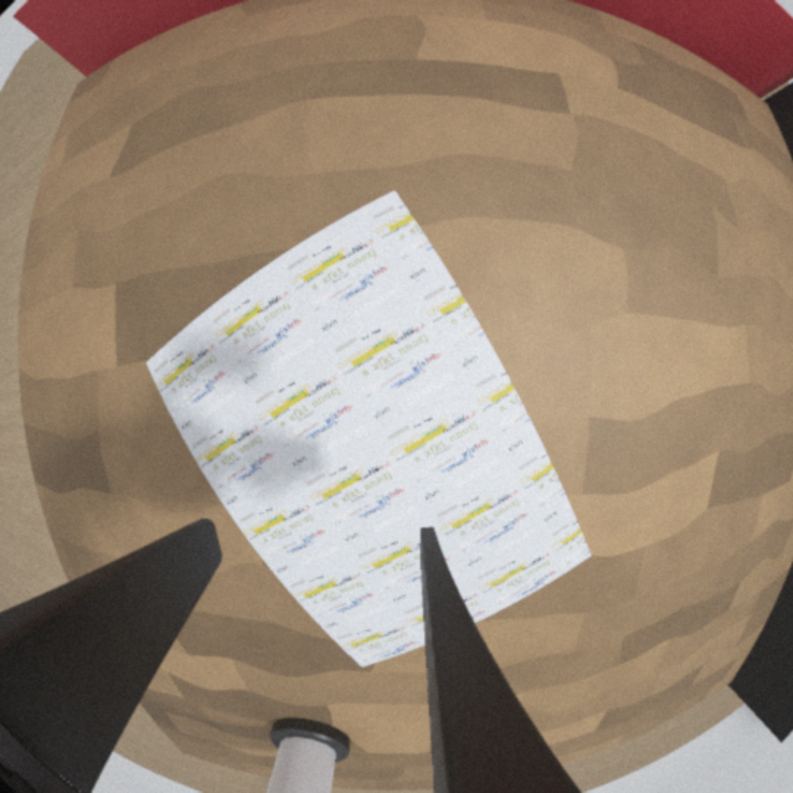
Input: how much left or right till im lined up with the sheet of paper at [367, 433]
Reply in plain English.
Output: Laterally, the sheet of paper lies away from the gripper tips by 0.6 cm to the right.
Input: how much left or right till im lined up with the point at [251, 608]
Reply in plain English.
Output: Laterally, the point at [251, 608] lies away from the gripper tips by 9.5 cm to the left.
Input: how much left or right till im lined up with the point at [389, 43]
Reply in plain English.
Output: Laterally, the point at [389, 43] lies away from the gripper tips by 1.5 cm to the right.
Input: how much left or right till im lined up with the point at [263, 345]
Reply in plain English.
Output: Laterally, the point at [263, 345] lies away from the gripper tips by 6.0 cm to the left.
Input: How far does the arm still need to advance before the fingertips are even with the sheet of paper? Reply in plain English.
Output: The approach depth from the fingertips to the sheet of paper is about 11.7 cm.
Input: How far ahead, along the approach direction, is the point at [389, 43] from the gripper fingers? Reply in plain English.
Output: The forward offset of the point at [389, 43] from the gripper's fingertips along the tool axis is 12.4 cm.
